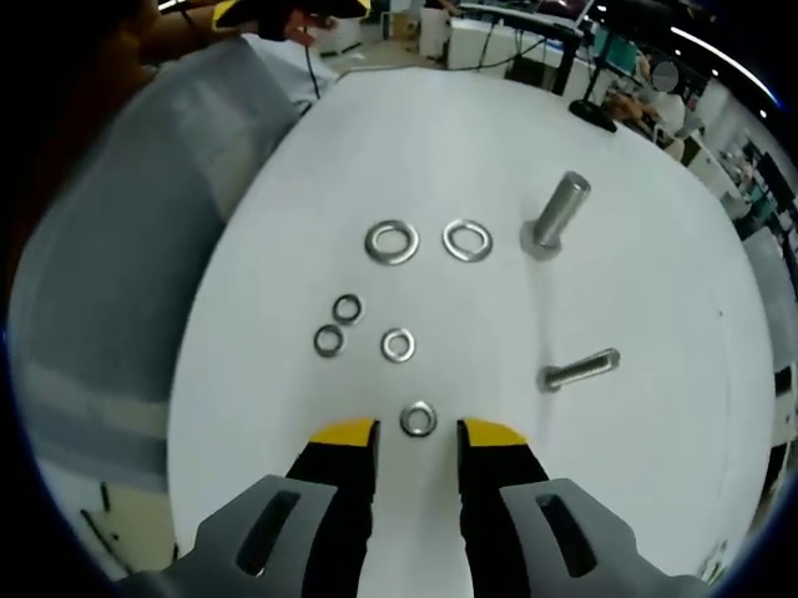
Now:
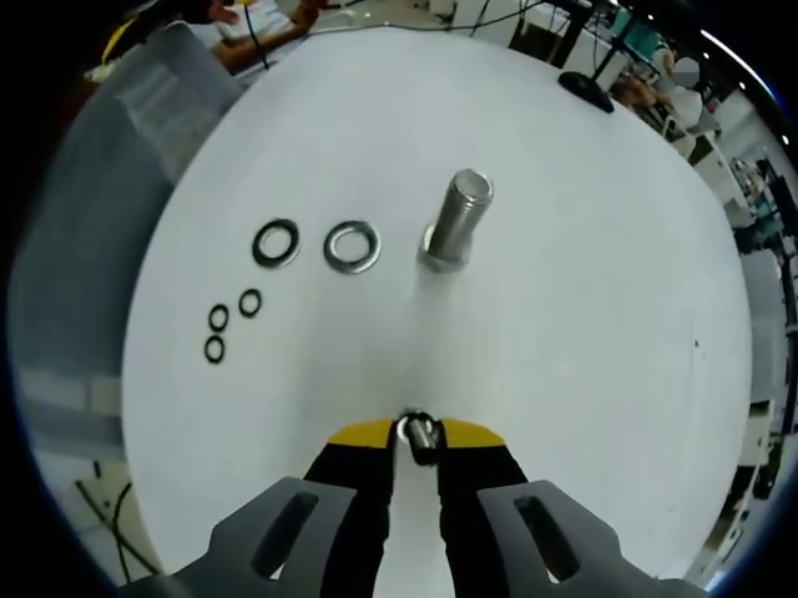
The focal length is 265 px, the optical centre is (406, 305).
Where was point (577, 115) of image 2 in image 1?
[592, 137]
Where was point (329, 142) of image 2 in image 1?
[416, 158]
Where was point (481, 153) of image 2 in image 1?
[539, 172]
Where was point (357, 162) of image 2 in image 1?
[448, 175]
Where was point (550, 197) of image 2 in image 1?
[595, 204]
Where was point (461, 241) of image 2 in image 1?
[563, 227]
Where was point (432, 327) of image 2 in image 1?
[546, 302]
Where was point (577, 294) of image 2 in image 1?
[631, 275]
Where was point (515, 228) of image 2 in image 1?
[580, 227]
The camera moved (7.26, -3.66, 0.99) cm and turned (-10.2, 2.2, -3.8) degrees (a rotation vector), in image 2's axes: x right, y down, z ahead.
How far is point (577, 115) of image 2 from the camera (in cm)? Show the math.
Same point in image 1: (592, 137)
Lens distortion: too large to triangulate
Depth by eye ≈ 22.6 cm
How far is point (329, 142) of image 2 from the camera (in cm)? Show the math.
Same point in image 1: (416, 158)
Lens distortion: too large to triangulate
Depth by eye ≈ 17.7 cm
